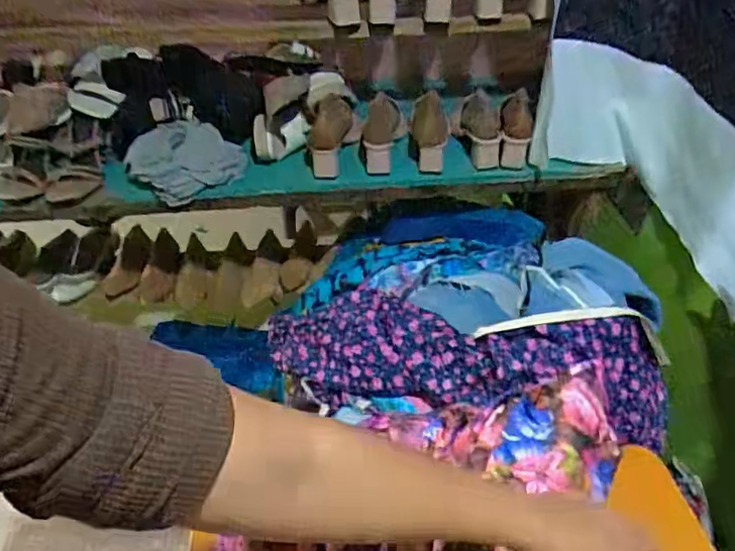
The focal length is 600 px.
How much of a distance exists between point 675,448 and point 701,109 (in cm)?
63.5

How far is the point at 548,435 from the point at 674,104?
2.630 feet

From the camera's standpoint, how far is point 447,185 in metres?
1.159

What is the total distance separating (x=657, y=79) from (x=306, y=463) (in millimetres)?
1035

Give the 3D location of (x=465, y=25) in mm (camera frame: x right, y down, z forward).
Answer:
(178, -450, 1067)

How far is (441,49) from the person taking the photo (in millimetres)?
1157

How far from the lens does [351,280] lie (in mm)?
1050

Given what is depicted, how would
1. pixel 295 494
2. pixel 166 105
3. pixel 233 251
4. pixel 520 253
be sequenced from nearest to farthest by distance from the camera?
pixel 295 494 < pixel 520 253 < pixel 166 105 < pixel 233 251

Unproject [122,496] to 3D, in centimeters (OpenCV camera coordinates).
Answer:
(-10.5, 9.5, 26.2)

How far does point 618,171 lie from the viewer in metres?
1.144

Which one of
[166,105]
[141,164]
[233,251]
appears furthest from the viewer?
[233,251]

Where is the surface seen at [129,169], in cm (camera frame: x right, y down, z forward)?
(-42.5, -19.1, 109.5)

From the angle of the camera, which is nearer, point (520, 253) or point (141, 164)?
point (520, 253)

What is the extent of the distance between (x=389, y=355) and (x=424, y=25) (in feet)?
2.074

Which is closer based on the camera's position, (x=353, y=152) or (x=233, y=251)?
(x=353, y=152)

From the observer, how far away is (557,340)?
2.257 feet

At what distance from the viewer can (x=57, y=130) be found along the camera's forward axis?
113.2 centimetres

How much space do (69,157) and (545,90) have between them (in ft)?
2.861

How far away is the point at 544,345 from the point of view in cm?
69.1

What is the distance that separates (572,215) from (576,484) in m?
0.846

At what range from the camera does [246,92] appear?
46.41 inches

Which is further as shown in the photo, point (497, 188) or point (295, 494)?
point (497, 188)

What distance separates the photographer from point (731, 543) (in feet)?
3.276
